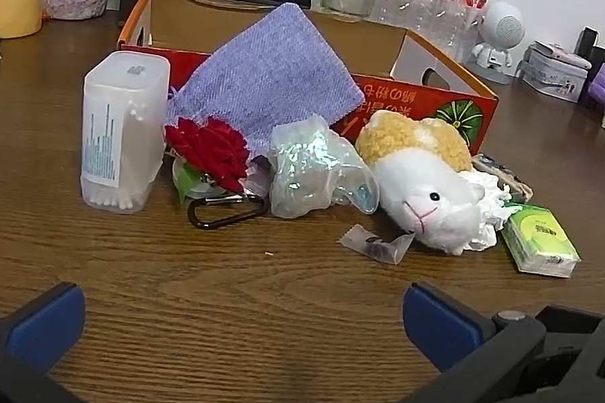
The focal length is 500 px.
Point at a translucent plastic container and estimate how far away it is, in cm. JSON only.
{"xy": [126, 90], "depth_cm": 27.4}
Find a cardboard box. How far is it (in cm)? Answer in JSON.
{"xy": [409, 88], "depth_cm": 39.9}
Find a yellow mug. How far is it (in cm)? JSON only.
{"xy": [3, 0], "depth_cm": 53.9}
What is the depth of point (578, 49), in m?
0.81
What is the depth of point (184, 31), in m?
0.59
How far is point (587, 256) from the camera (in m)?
0.35
